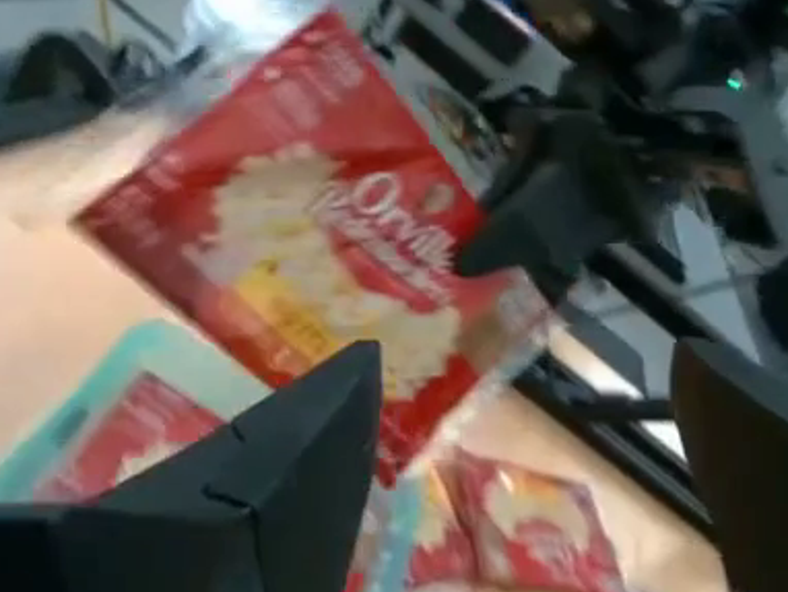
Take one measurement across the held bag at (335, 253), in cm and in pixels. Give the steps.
Real size ≈ 10.3 cm
Opposite edges: (229, 351), (442, 157)
Apparent size = √((442 − 229)² + (351 − 157)²) = 288 px
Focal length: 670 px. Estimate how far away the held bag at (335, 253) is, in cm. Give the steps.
Depth = focal length × real size / apparent size = 670 × 10.3 / 288 = 24.0 cm
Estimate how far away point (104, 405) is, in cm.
30.0
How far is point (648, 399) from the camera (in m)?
0.659
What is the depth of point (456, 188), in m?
0.259
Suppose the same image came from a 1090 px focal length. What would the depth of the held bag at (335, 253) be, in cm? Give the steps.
Depth = focal length × real size / apparent size = 1090 × 10.3 / 288 = 39.0 cm
